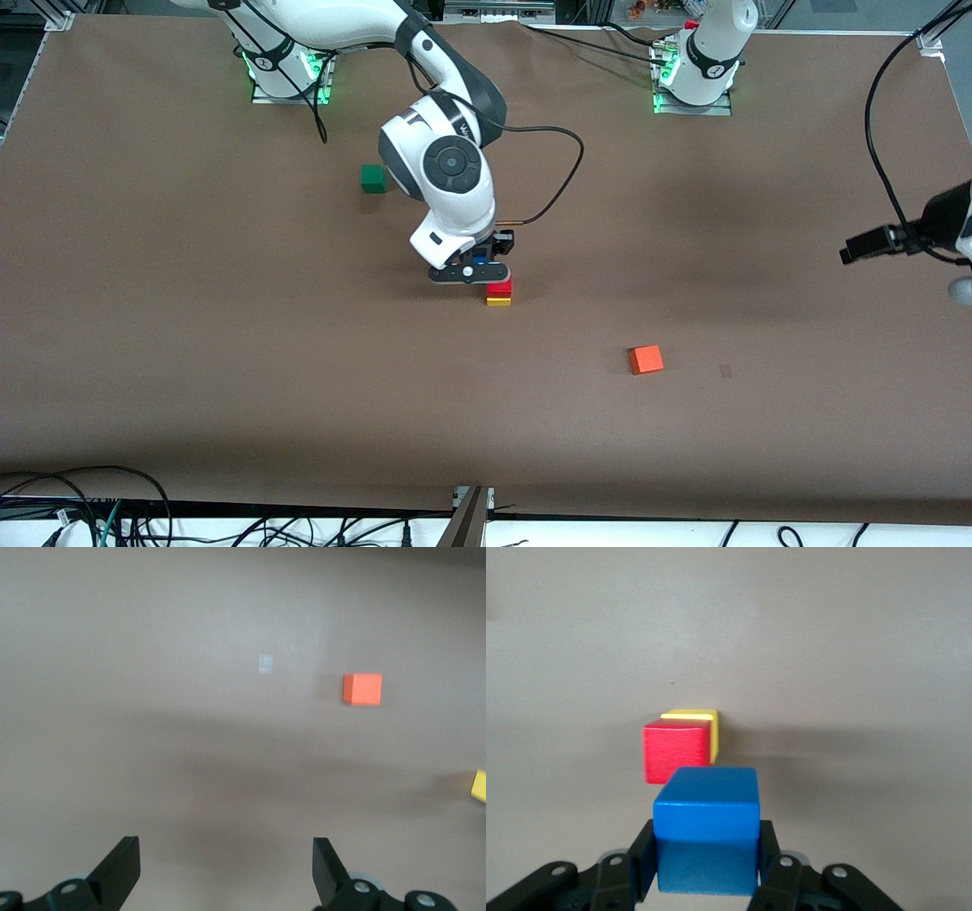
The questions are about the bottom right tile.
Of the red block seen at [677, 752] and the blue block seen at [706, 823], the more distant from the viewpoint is the red block.
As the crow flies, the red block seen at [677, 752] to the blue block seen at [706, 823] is 4.3 inches.
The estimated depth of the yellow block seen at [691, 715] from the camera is 11.3 inches.
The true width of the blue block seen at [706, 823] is 1.9 inches.
